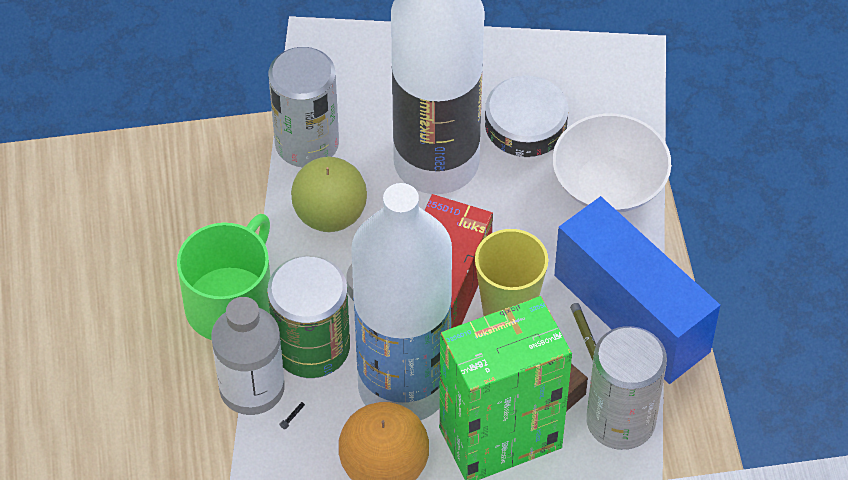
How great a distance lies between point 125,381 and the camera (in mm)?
2161

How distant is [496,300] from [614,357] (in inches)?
5.76

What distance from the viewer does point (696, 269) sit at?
3.29 m

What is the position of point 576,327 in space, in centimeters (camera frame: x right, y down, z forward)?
(14.9, 8.5, 219.4)

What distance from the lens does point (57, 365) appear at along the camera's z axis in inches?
85.47

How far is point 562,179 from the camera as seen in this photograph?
226.1cm

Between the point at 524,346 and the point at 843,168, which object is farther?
the point at 843,168

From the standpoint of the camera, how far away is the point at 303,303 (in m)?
2.08

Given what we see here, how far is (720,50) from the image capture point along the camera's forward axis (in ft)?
11.55

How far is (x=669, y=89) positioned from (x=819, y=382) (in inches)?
21.77

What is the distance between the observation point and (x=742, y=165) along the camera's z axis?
3398 mm

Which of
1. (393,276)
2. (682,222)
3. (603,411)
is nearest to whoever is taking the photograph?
(393,276)

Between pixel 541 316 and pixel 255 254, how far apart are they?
0.33 metres

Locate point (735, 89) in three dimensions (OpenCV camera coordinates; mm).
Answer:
(481, -232, 3479)

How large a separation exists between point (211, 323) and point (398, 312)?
26.2 cm

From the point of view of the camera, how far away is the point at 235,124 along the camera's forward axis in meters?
2.33

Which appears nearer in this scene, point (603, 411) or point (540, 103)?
point (603, 411)
